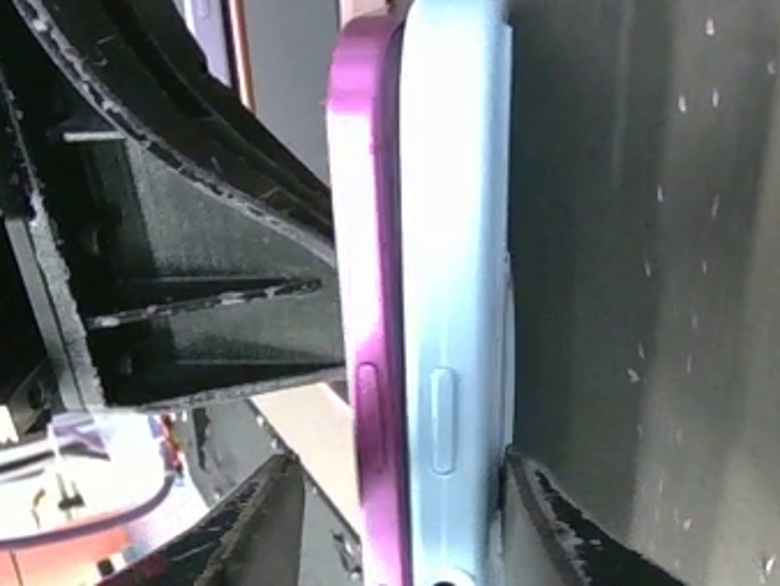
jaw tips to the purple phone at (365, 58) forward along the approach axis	2.8 centimetres
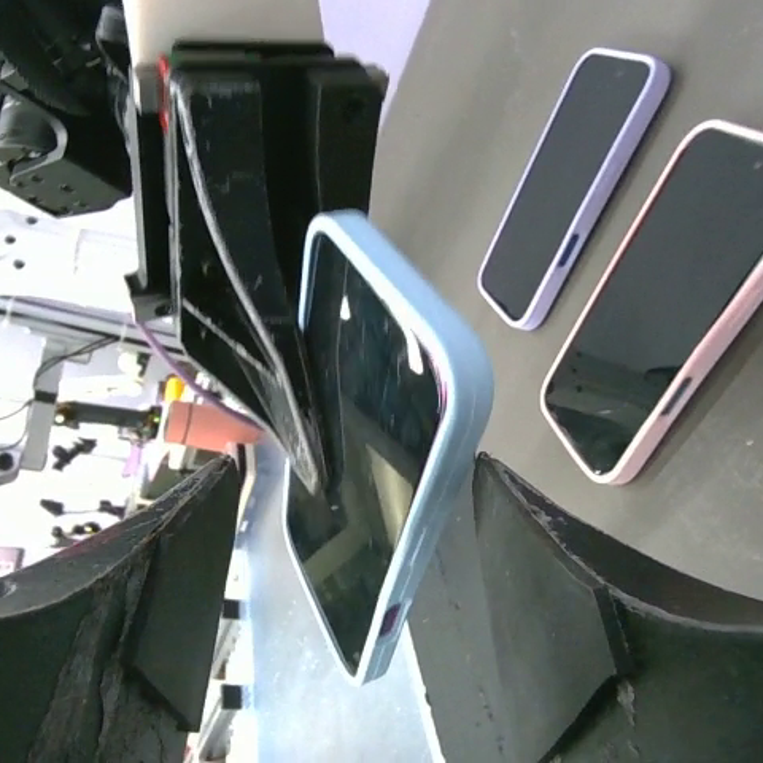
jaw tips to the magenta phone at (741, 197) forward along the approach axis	12.5 centimetres
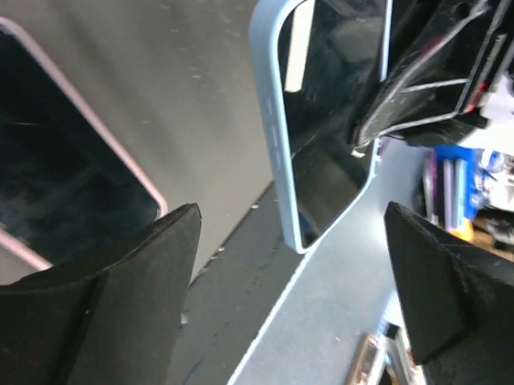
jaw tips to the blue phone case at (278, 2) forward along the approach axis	2.3 centimetres
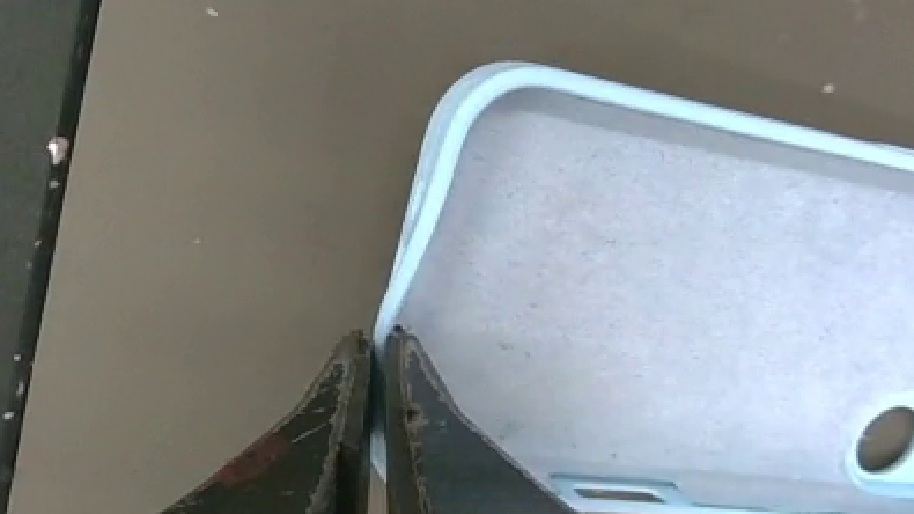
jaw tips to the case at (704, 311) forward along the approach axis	2.2 centimetres
